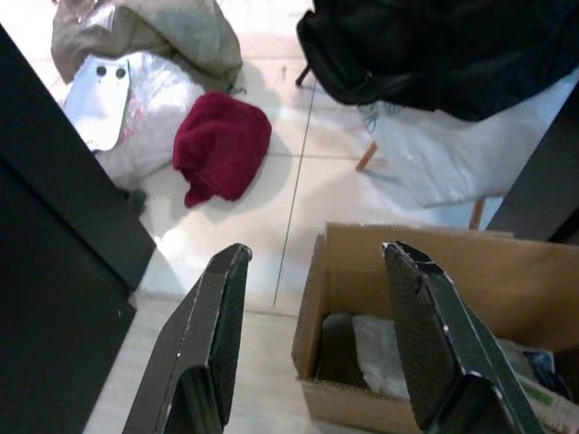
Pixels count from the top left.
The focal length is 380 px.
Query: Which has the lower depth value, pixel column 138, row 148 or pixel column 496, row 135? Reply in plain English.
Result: For pixel column 138, row 148 versus pixel column 496, row 135, closer to the camera is pixel column 496, row 135.
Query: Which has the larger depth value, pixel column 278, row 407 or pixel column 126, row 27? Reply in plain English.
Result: Comparing pixel column 278, row 407 with pixel column 126, row 27, the object at greater depth is pixel column 126, row 27.
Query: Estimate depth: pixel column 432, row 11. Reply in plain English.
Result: The camera sees pixel column 432, row 11 at a depth of 52.8 cm.
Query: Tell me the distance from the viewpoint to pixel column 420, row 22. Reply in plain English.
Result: In this image, the depth of pixel column 420, row 22 is roughly 55.1 cm.
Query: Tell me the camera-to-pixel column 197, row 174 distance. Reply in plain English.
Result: Pixel column 197, row 174 appears at a camera distance of 101.5 cm.
